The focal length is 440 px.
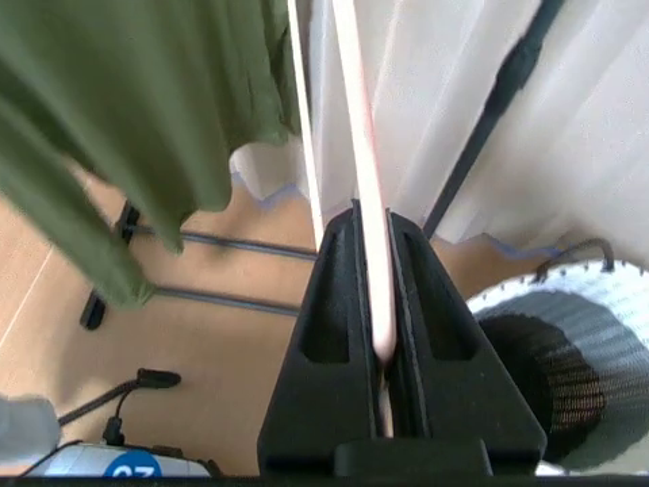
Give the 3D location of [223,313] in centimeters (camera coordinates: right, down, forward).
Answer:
(-24.5, 17.0, 108.5)

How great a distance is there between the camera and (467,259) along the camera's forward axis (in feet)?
3.839

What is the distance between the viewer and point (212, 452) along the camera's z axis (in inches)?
38.40

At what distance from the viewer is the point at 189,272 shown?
1109mm

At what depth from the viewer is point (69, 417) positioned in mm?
976

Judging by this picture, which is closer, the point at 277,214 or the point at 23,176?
the point at 23,176

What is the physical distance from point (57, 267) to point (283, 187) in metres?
0.598

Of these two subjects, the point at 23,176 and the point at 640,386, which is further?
the point at 640,386

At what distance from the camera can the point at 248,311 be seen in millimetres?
1091

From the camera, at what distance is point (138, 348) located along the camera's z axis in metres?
1.047

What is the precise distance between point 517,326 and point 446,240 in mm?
328

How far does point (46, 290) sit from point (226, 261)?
43.6 cm

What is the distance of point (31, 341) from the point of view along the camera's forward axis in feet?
3.405

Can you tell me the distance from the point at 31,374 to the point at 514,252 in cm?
123.4

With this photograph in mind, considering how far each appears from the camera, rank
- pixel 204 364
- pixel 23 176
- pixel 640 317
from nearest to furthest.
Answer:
1. pixel 23 176
2. pixel 640 317
3. pixel 204 364

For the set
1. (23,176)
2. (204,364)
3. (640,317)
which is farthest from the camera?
(204,364)

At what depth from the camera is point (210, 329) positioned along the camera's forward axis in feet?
3.514

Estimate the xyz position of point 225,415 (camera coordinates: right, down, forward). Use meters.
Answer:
(-0.225, 0.393, 1.006)

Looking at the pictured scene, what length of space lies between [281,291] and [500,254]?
0.598m

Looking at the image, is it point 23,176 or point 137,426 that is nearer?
point 23,176

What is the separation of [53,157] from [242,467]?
2.462 feet

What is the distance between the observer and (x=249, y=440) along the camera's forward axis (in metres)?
0.986

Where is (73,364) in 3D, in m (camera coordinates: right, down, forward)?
(-0.578, 0.280, 1.027)
